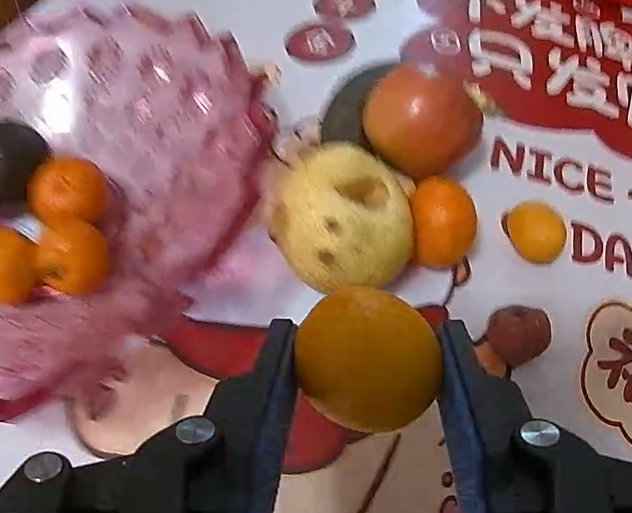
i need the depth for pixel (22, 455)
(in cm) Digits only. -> 21.3
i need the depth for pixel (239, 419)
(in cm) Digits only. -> 9.0
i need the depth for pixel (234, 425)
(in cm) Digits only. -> 8.8
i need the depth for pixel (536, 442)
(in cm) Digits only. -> 7.6
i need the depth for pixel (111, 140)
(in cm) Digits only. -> 30.7
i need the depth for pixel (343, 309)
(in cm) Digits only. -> 10.9
